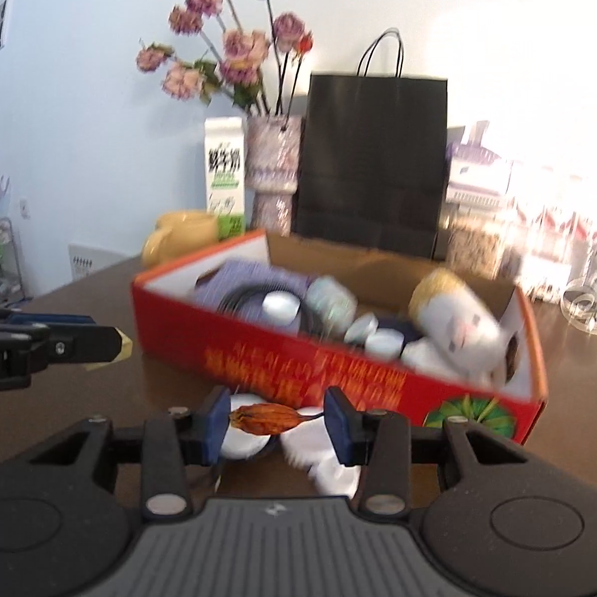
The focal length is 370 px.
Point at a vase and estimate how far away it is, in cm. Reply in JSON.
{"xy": [272, 136], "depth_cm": 62.8}
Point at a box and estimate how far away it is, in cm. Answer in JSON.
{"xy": [289, 369], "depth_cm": 24.6}
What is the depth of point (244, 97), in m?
0.621
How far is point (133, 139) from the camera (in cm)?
92.9
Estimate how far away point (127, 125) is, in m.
0.922
